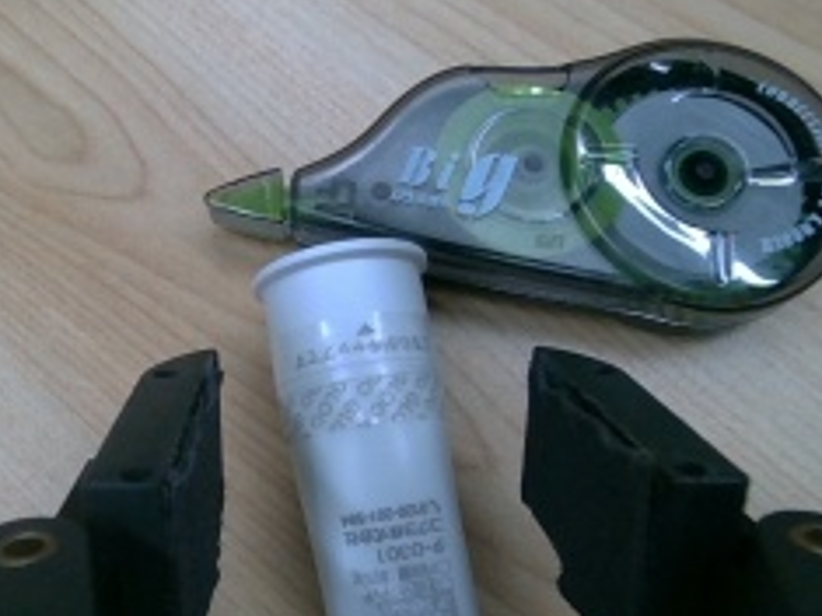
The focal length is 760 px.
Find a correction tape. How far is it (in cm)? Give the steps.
Pixel: (624, 183)
Opposite edges: (513, 293), (561, 67)
Apparent size = √((561 - 513)² + (293 - 67)²) = 231 px
Physical size ≈ 3.9 cm
Depth = focal length · physical size / apparent size = 760 · 3.9 / 231 = 12.8 cm
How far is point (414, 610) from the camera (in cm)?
9.9
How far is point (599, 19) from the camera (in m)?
0.15
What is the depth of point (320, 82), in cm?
14.2
